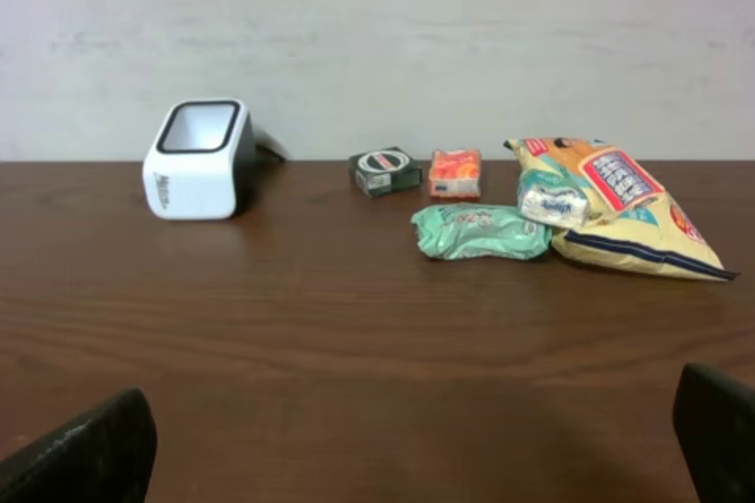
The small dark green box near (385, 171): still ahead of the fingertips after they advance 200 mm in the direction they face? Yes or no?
Yes.
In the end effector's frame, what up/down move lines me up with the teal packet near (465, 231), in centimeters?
The up/down move of the end effector in its own frame that lines it up with the teal packet near (465, 231) is 9.5 cm down.
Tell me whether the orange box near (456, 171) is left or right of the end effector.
To reach the orange box near (456, 171), the hand has to go right.
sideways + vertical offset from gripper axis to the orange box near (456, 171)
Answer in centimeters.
The in-plane displacement from the gripper axis to the orange box near (456, 171) amounts to 5.2 cm to the right and 7.8 cm down.
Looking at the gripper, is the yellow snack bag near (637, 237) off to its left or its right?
To line up with the yellow snack bag near (637, 237), the gripper must shift right.
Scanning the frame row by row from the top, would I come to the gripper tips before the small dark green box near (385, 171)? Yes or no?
No.
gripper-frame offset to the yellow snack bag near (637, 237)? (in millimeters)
Using the gripper's own axes, the move from the fingertips to the yellow snack bag near (637, 237) is 172 mm to the right, 84 mm down and 270 mm forward.
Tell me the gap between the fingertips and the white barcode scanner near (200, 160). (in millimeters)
Straight-line range from the fingertips to the white barcode scanner near (200, 160): 433 mm.
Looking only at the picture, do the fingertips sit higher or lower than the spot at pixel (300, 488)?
In the picture, the fingertips appear higher than the spot at pixel (300, 488).
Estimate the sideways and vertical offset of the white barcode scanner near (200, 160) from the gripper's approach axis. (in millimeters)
Aligning the claw with the white barcode scanner near (200, 160) in the gripper's own frame takes 187 mm to the left and 60 mm down.
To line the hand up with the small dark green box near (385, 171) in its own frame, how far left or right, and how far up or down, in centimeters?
The in-plane displacement from the gripper axis to the small dark green box near (385, 171) amounts to 1.8 cm to the left and 8.3 cm down.
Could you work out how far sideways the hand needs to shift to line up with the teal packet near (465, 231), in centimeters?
Seen from the wrist camera, the teal packet near (465, 231) is offset from the fingertips by 5.0 cm to the right.
